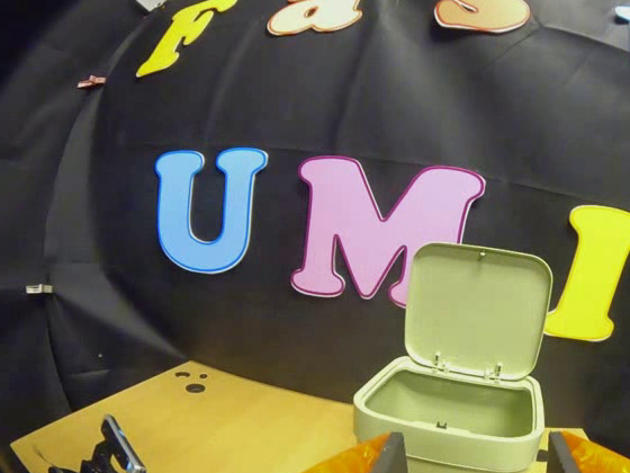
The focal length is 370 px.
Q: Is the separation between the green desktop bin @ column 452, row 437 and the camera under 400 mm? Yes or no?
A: yes
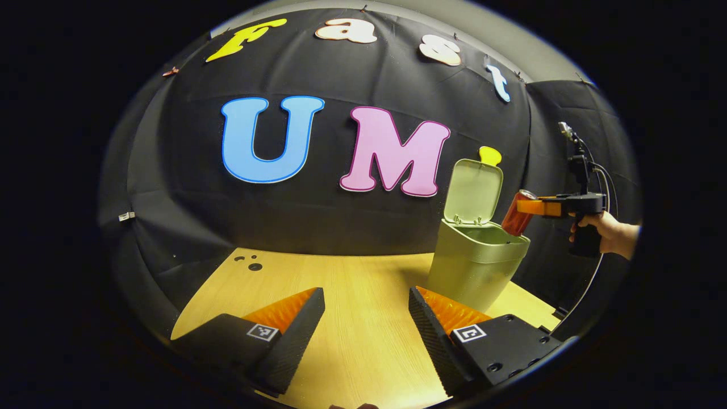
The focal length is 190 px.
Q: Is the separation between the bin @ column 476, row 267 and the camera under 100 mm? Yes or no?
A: no
